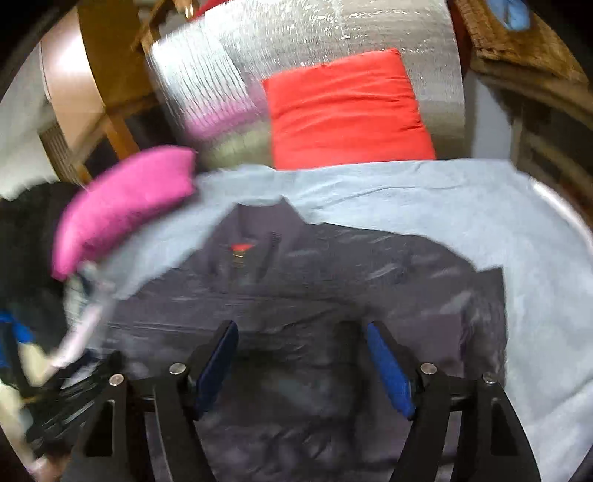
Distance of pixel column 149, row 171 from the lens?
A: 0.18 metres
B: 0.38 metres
B
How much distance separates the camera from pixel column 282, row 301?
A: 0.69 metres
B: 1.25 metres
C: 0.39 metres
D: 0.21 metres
D
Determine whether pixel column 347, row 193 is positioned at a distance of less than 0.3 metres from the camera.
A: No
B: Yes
A
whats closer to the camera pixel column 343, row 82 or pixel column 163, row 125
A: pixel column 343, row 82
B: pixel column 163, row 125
A
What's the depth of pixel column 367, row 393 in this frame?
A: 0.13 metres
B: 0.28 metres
A
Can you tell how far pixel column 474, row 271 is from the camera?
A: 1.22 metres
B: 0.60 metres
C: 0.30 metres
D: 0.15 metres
D
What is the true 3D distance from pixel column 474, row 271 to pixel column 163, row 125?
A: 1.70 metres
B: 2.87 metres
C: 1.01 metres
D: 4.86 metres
C
